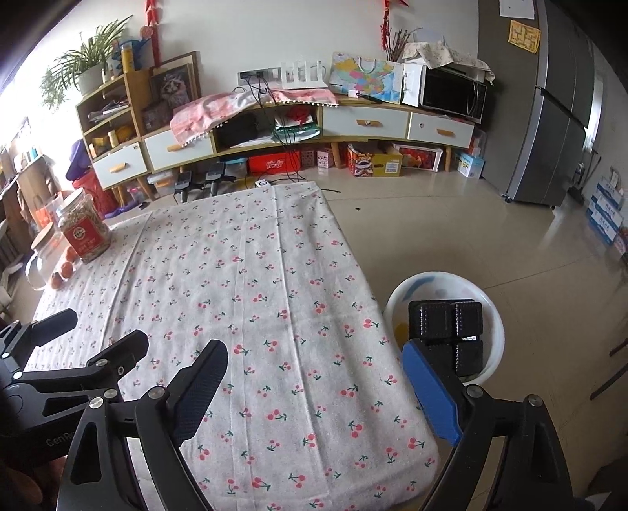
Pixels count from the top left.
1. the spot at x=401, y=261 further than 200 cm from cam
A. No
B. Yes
A. No
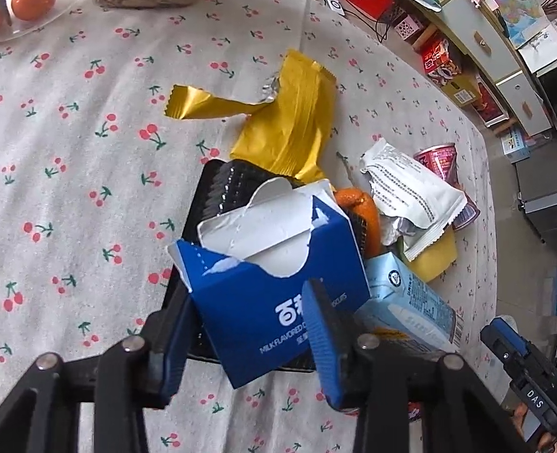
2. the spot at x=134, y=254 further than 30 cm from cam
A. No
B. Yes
A. No
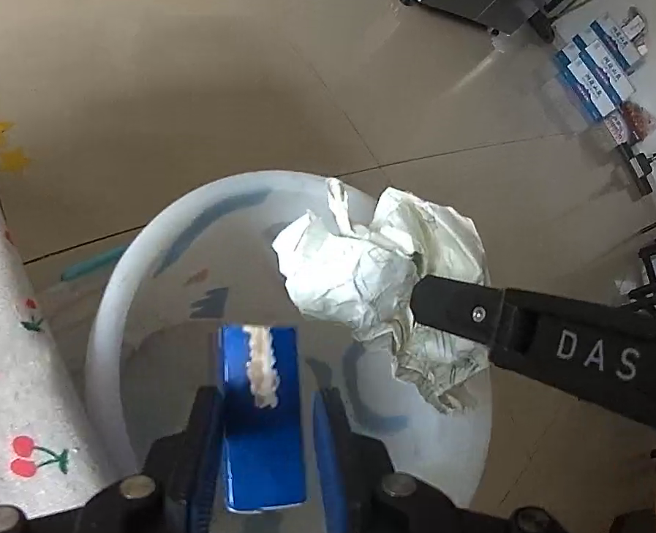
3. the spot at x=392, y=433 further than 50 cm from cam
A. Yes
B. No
B. No
